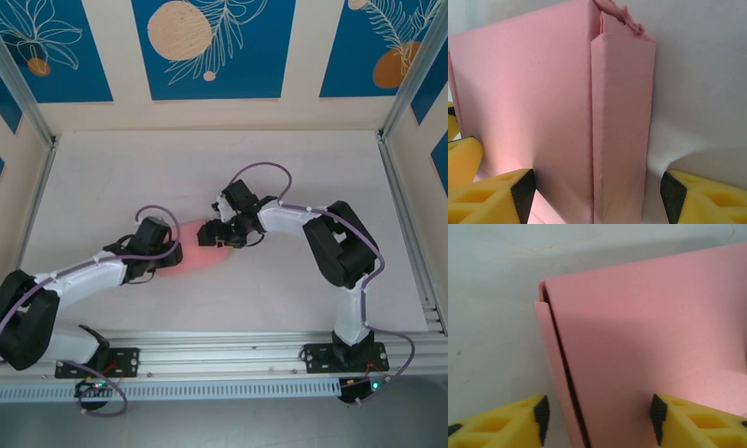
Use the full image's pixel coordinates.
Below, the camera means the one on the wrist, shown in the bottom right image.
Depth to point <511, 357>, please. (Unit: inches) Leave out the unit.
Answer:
4.6
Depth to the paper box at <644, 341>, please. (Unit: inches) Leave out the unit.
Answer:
4.1
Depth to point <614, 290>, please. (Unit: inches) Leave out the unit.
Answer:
4.1
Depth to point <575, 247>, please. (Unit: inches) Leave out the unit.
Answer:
5.3
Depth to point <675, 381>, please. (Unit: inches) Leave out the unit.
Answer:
4.1
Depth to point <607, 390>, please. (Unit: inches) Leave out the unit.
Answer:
3.8
